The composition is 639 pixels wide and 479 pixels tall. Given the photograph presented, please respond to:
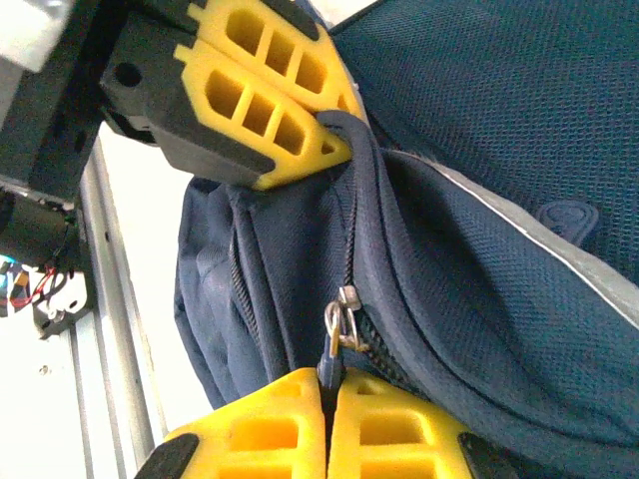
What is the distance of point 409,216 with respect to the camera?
0.117m

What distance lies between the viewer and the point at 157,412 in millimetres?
286

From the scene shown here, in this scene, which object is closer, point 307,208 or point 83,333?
point 307,208

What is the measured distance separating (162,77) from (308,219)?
0.057 meters

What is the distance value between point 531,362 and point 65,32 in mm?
128

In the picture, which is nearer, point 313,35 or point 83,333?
point 313,35

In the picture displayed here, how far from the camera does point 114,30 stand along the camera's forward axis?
0.318 feet

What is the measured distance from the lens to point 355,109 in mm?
131

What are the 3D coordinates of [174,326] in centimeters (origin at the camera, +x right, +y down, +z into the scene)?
(-11.4, 6.5, 30.7)

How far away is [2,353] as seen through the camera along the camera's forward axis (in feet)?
1.261

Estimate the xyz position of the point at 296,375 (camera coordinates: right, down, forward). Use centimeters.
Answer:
(-0.5, 2.9, 8.6)

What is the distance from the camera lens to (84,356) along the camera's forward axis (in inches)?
13.27

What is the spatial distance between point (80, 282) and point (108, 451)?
154 millimetres

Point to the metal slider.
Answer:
(346, 297)

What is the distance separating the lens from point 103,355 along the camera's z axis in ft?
1.077

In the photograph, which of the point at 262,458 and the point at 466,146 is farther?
the point at 466,146

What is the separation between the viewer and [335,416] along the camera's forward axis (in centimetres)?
6.9
